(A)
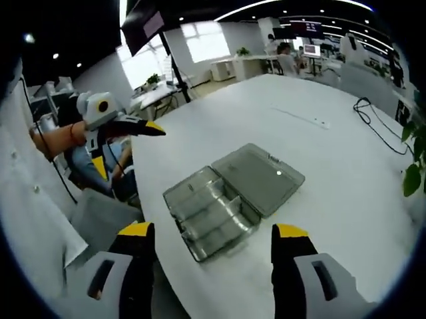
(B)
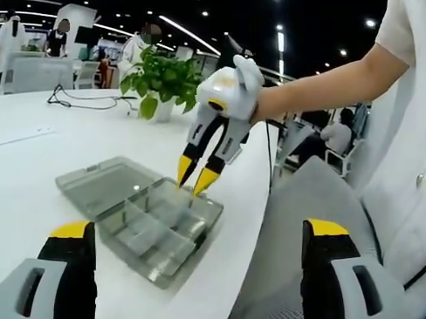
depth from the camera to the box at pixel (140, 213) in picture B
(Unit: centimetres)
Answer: 21.6 cm
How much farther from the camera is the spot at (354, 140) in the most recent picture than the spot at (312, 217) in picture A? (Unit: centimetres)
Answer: 193.6 cm
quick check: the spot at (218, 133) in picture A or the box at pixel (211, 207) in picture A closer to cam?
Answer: the box at pixel (211, 207) in picture A
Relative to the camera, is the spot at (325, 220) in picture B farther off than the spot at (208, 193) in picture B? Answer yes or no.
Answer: no
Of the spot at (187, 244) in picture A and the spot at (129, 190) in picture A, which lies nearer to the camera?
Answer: the spot at (187, 244) in picture A
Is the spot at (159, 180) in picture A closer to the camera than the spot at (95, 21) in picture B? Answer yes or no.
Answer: yes
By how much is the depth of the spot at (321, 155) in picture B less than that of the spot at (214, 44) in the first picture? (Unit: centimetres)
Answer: 147.3 cm
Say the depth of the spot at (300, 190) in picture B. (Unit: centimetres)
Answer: 36.9 cm
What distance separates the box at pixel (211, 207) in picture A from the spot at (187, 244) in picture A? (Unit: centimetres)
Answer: 10.2 cm
